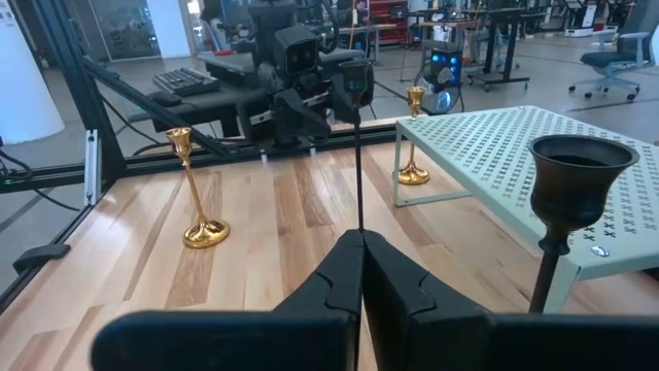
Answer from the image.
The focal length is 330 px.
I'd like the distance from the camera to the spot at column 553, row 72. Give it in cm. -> 462.3 centimeters
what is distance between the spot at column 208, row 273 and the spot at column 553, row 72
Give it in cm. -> 558.8 centimeters
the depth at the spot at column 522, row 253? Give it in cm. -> 41.5 centimeters
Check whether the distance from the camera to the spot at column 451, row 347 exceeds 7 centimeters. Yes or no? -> No
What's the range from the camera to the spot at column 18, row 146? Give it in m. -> 3.424 meters
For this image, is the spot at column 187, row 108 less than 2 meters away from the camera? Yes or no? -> Yes
